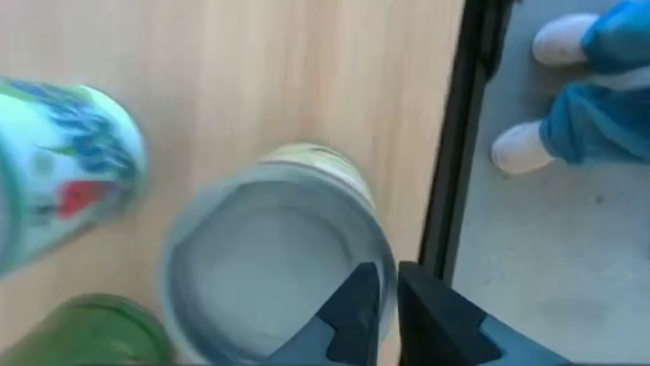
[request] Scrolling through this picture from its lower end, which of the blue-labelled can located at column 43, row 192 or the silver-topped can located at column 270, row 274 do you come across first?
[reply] The silver-topped can
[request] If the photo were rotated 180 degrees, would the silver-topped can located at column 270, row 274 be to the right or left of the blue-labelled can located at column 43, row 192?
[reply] Left
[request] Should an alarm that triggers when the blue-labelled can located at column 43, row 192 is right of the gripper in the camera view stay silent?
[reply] Yes
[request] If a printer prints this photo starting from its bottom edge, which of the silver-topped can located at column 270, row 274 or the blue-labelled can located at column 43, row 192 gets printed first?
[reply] The silver-topped can
